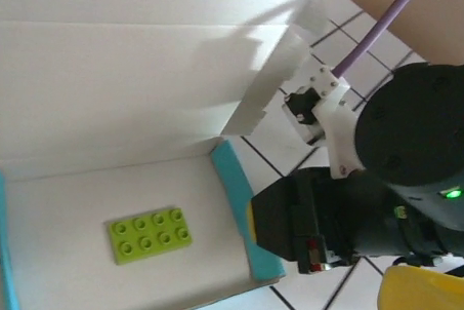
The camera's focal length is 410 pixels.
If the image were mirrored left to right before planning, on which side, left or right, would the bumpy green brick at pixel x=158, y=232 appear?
right
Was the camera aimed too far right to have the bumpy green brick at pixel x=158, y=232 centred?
yes
